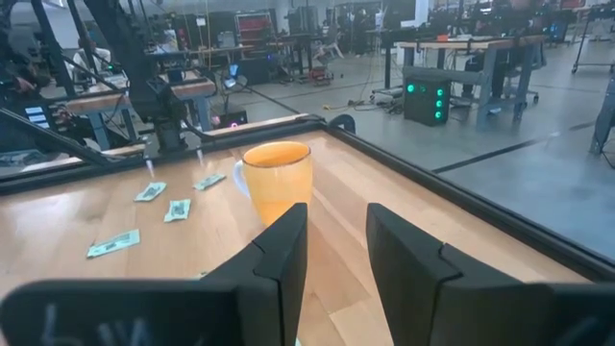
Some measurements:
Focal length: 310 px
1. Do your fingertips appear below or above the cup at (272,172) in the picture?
Below
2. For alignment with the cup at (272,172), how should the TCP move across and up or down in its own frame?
5.2 centimetres left, 7.2 centimetres down
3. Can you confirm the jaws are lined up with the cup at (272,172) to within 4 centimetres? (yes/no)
No
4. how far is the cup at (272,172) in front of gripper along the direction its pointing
24.4 centimetres
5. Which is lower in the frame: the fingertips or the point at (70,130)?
The fingertips
